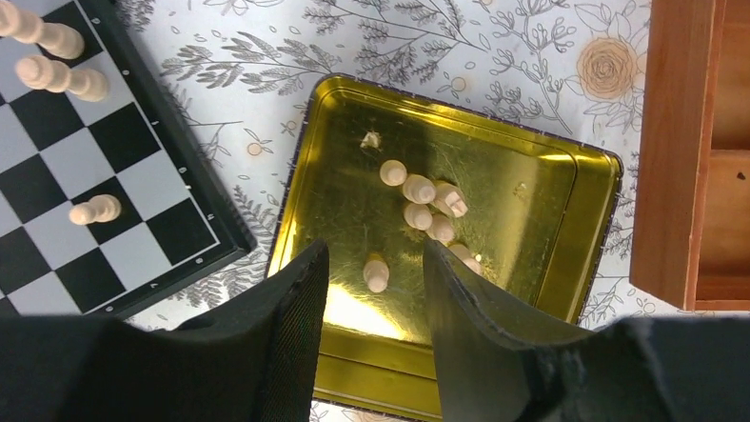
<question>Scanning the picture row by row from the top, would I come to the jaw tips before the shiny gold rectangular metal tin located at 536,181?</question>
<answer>No.</answer>
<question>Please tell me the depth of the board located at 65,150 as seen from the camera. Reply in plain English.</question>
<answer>The camera is separated from the board by 23.7 cm.</answer>
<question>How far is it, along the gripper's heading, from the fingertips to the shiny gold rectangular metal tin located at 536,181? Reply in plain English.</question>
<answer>The approach depth from the fingertips to the shiny gold rectangular metal tin is about 9.6 cm.</answer>
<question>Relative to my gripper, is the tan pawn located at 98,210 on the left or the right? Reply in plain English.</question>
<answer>With respect to the fingers, the tan pawn located at 98,210 is located on the left.</answer>
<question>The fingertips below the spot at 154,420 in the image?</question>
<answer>No.</answer>
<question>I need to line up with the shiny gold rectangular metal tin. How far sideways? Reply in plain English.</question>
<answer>Centering the tool tip on the shiny gold rectangular metal tin calls for a sideways translation of 10.2 cm to the right.</answer>
